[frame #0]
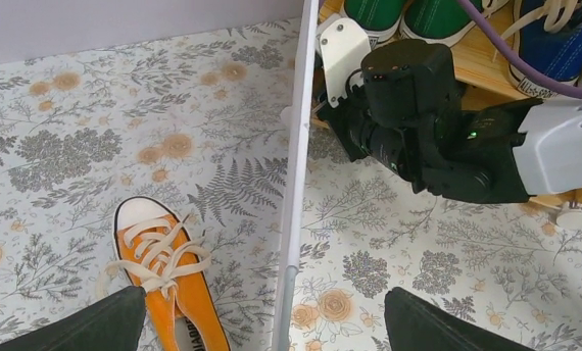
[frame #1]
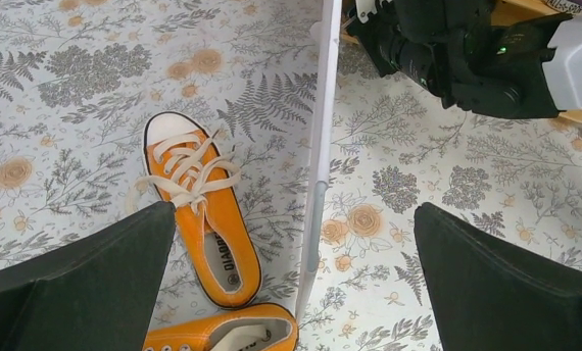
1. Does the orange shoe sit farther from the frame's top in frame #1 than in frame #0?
no
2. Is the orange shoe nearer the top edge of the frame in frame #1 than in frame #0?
yes
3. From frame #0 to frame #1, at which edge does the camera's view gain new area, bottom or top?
bottom
